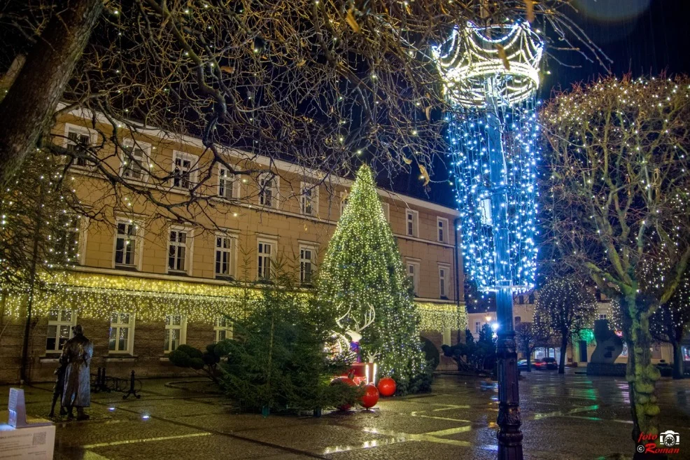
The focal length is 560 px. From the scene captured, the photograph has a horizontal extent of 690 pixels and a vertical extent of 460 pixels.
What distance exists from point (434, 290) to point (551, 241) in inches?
980

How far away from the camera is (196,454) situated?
9.25 m

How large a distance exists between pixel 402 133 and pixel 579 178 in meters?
10.4

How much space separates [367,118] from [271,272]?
9059 millimetres

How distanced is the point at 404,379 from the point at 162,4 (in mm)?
17055

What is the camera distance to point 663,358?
6119cm

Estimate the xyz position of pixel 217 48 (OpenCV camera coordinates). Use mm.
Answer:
(-1839, -2610, 8023)

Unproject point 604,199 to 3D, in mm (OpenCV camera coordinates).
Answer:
(6843, -794, 14703)

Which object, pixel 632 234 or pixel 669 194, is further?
pixel 632 234

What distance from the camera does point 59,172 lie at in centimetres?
1241

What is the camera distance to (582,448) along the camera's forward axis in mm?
10234

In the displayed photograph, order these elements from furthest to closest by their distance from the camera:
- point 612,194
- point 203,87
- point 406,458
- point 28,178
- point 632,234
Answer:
point 632,234 → point 612,194 → point 28,178 → point 406,458 → point 203,87

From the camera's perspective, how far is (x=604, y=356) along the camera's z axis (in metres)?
38.0

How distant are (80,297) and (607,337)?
32373 mm

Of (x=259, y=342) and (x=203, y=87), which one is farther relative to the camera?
(x=259, y=342)

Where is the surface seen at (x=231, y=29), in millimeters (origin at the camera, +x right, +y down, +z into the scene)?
(-1648, -2929, 8125)

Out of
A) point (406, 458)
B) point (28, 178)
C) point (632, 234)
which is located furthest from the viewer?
point (632, 234)

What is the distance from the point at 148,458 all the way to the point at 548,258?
15.3 metres

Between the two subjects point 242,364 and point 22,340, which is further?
point 22,340

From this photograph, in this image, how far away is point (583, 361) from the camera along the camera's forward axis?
217 feet

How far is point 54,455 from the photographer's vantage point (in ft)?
29.0

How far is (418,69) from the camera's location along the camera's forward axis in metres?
7.32

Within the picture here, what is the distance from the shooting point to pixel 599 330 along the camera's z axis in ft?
124
